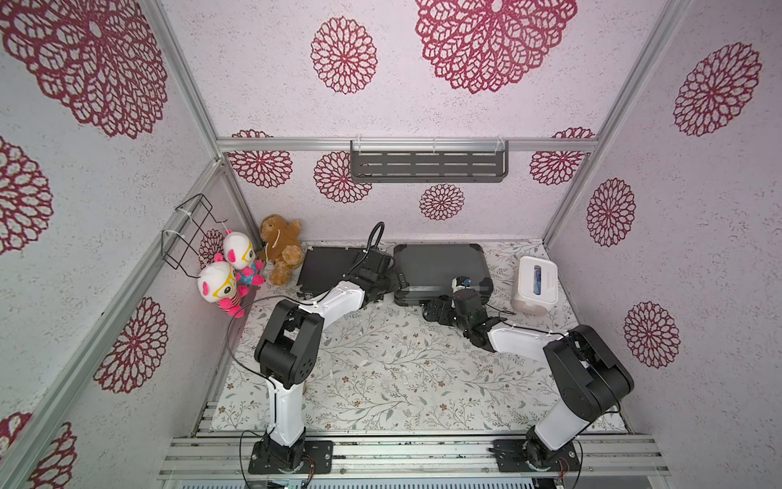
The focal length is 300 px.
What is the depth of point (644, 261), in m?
0.82
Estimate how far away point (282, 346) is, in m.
0.53
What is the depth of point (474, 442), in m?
0.79
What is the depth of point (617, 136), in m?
0.90
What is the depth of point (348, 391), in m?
0.86
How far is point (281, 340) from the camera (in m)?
0.55
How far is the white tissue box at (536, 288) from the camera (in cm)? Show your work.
Edge pixels: (531, 316), (541, 259)
Actual size ≈ 20.9 cm
Apparent size = √((541 - 531)² + (316 - 259)²) = 58 px
Distance = focal length · actual size / apparent size = 300 · 20.9 / 58 = 108.1 cm
